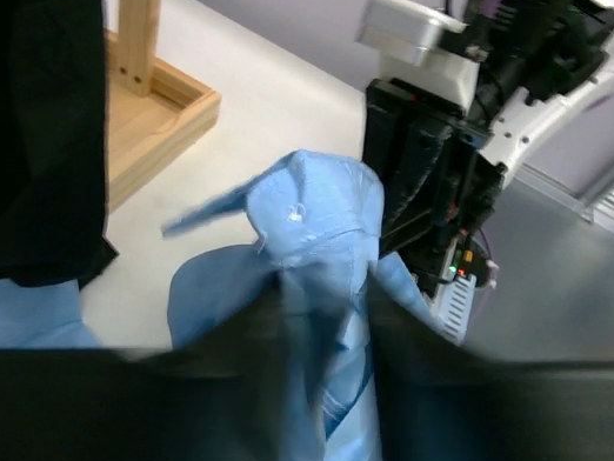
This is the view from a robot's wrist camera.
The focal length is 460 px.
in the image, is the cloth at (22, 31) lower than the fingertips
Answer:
no
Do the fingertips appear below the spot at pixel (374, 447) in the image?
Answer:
no
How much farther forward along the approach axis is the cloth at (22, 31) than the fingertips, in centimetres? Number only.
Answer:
9.1
